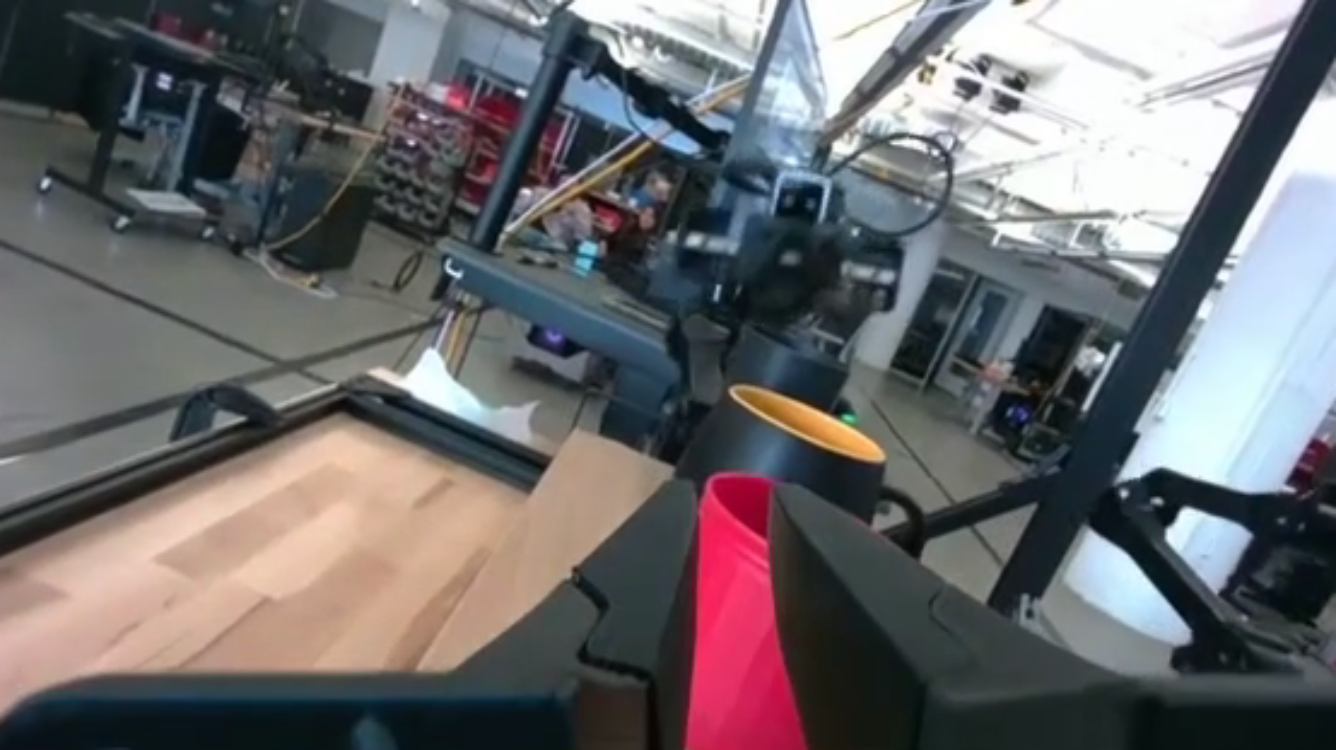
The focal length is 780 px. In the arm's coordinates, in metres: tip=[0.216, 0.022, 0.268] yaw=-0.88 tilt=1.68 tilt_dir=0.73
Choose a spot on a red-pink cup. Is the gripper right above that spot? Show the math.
Red-pink cup: pixel (736, 637)
Spot straight below the gripper: below the image
Error right in the image ≈ 0.053 m
Error up in the image ≈ 0.141 m
Image right, in the arm's axes = (cos(yaw), sin(yaw)) = (cos(-0.88), sin(-0.88)) = (0.637, -0.771)
Image up, in the arm's axes = (-sin(yaw), cos(yaw)) = (0.771, 0.637)
Move = error right × image right + error up × image up = 0.053 × (0.637, -0.771) + 0.141 × (0.771, 0.637) = (0.142, 0.049) m
New position = tip + move = (0.216, 0.022) + (0.142, 0.049) = (0.358, 0.071) m
Length of the move = √(0.142² + 0.049²) = 0.150 m
Lined up (within 0.02 m)? 0.150 ≥ 0.02, so no
